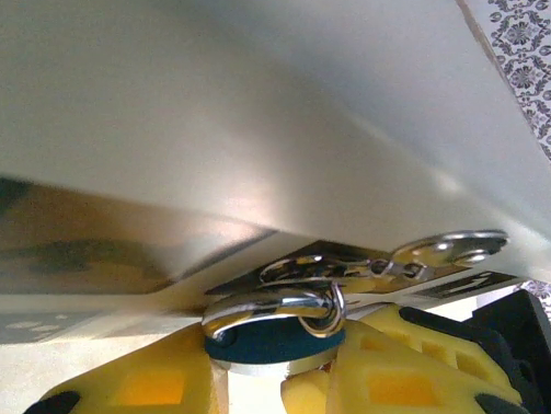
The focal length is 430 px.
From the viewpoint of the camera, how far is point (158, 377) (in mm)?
73

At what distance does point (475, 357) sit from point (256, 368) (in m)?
0.085

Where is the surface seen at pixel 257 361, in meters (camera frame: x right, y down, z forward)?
(-0.003, 0.027, 0.077)

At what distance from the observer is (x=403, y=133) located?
0.050 metres

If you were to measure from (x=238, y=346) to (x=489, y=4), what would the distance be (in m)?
0.669

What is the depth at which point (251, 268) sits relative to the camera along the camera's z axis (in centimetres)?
7.0

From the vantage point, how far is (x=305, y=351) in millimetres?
79

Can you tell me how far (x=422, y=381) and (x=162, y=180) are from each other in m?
0.054

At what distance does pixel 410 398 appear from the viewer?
7.4 cm

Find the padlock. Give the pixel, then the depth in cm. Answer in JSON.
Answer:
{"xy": [273, 344], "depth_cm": 7.9}

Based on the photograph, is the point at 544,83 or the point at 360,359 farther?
the point at 544,83

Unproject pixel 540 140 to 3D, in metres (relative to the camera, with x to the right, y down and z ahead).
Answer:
(0.362, -0.091, 0.582)

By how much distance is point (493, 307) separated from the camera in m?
0.171

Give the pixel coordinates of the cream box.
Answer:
(203,88)

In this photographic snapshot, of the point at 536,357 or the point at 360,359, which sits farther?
the point at 536,357

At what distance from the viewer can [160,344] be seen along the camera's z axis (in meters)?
0.081

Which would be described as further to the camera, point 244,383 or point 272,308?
point 244,383

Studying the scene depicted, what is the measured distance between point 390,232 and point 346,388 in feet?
0.082

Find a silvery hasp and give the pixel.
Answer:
[445, 248]

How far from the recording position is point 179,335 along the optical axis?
0.083 meters
